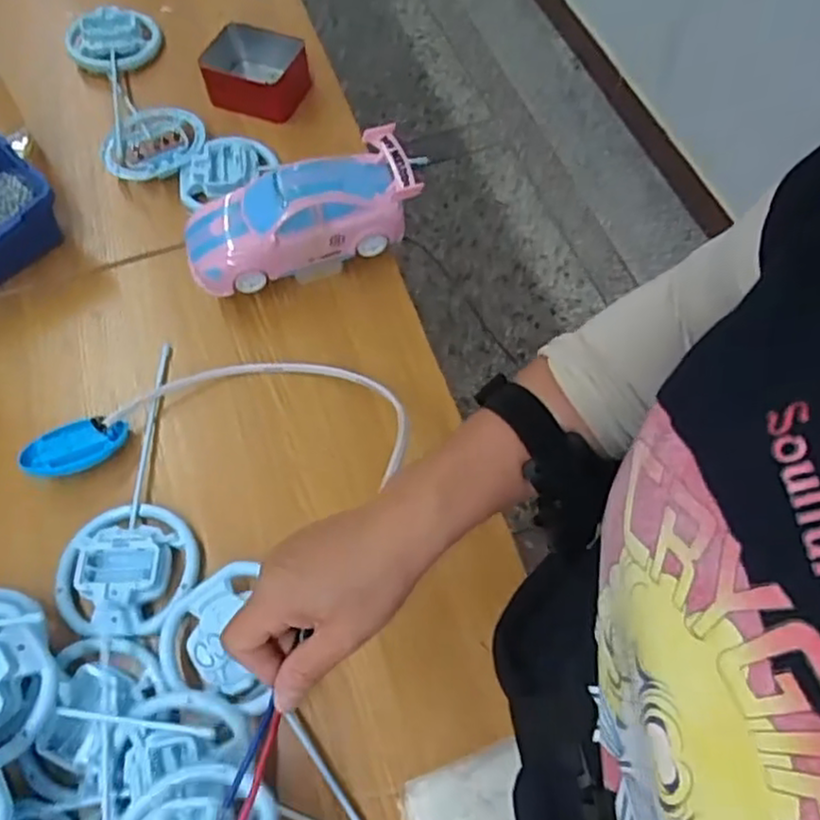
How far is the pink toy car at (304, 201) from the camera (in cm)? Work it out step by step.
Endpoints: (189, 268), (415, 175)
Physical size ~ 20.9 cm
Size in the image = sqrt((415 - 189)**2 + (268 - 175)**2) = 244 px
Focal length ~ 700 px
Distance = focal length * physical size / size in the image = 700 * 20.9 / 244 = 60.0 cm
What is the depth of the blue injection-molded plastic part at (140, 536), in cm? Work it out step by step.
Endpoints: (162, 403), (55, 586)
Physical size ~ 16.6 cm
Size in the image = sqrt((162 - 55)**2 + (586 - 403)**2) = 212 px
Distance = focal length * physical size / size in the image = 700 * 16.6 / 212 = 54.8 cm
